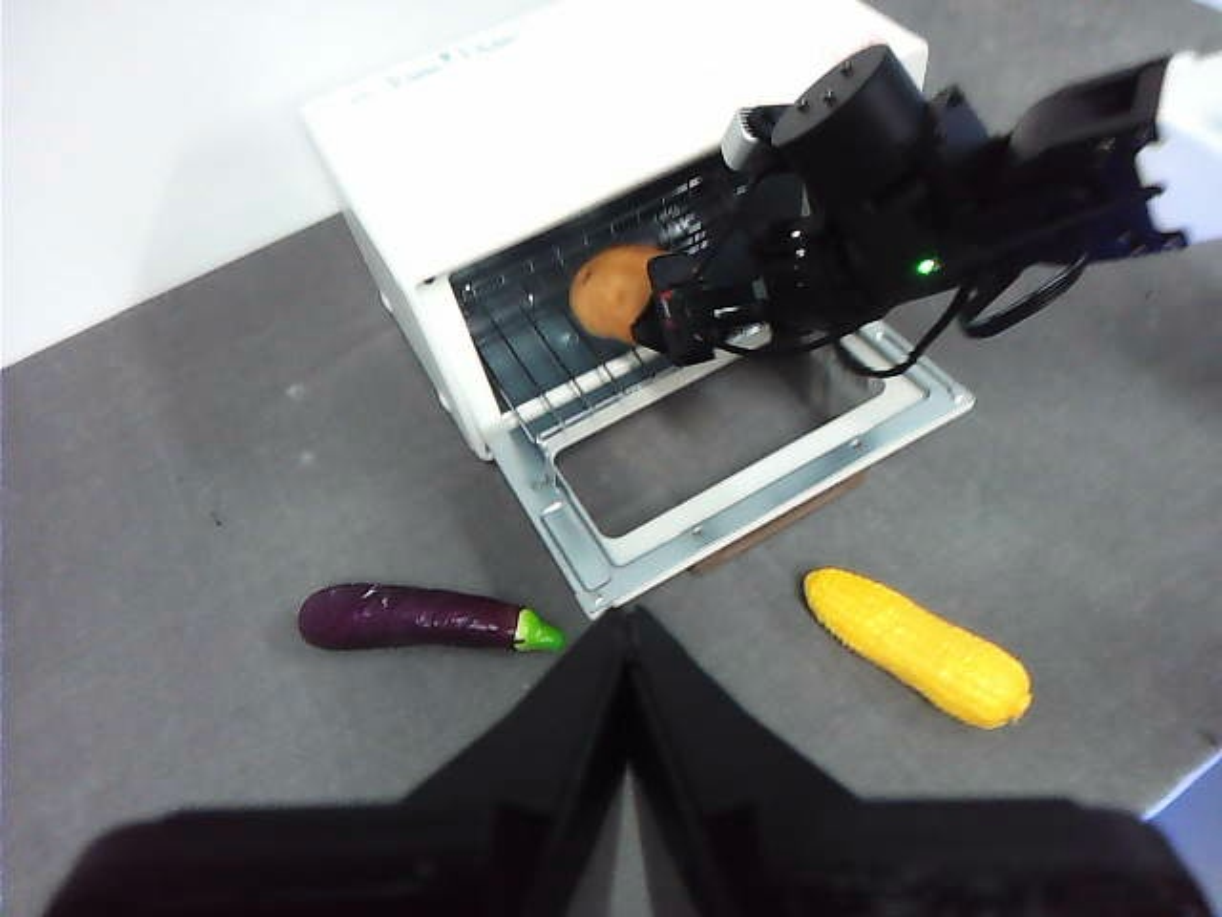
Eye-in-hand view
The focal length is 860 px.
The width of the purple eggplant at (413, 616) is 3.6 cm.
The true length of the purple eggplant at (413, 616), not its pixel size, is 16.0 cm.
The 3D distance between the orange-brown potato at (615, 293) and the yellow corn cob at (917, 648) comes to 27.2 cm.
